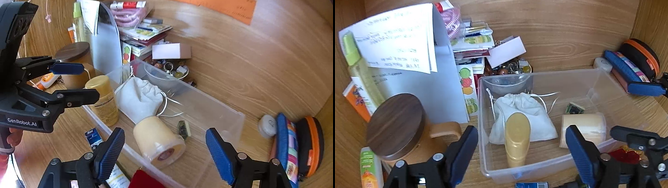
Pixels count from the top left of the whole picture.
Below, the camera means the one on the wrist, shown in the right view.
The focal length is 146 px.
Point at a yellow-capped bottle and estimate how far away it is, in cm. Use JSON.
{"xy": [517, 141], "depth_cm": 12.6}
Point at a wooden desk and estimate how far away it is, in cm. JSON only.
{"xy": [558, 35], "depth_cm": 34.9}
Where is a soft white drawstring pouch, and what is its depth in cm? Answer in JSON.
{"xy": [541, 123], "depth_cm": 21.9}
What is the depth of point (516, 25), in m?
0.302
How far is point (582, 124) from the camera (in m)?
0.195
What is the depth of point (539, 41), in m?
0.345
